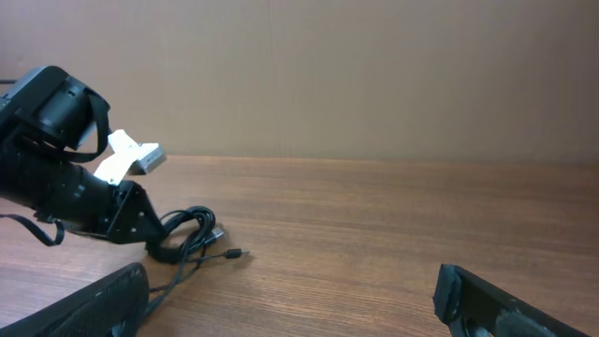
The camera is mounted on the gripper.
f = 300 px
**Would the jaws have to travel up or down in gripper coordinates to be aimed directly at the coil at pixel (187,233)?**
down

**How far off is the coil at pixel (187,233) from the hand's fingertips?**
approx. 38.4 cm

